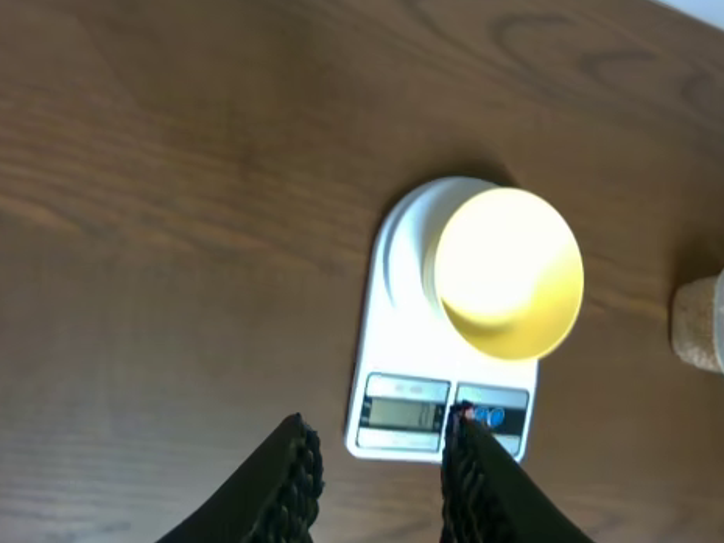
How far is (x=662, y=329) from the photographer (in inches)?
19.08

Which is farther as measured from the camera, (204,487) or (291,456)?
(204,487)

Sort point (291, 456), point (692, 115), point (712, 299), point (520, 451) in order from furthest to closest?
point (692, 115) → point (712, 299) → point (520, 451) → point (291, 456)

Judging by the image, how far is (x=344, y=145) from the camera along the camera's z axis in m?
0.40

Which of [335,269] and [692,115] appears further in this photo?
[692,115]

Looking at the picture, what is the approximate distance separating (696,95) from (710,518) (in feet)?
1.46

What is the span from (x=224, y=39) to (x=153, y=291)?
0.634 ft

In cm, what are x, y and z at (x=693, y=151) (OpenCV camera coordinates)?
(35.8, -13.0, 52.5)

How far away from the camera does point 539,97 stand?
1.528 feet

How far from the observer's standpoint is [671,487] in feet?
1.54

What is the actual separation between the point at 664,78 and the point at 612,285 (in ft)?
0.79

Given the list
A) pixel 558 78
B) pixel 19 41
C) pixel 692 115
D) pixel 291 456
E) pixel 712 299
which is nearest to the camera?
pixel 291 456

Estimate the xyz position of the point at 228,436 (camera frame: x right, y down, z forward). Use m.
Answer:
(-0.092, 0.114, 0.353)

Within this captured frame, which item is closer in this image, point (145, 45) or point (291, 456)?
point (291, 456)

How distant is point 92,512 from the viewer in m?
0.33

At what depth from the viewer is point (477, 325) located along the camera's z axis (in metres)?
0.37

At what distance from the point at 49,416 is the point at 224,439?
0.355 feet

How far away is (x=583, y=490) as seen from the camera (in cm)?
43.8

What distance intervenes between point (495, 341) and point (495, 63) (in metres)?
0.26

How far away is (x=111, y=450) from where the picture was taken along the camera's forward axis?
33.1 cm

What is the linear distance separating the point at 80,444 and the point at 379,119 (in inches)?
12.37

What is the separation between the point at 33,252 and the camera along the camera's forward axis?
329 mm

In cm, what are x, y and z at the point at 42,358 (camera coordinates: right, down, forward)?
(-20.0, 5.5, 32.5)
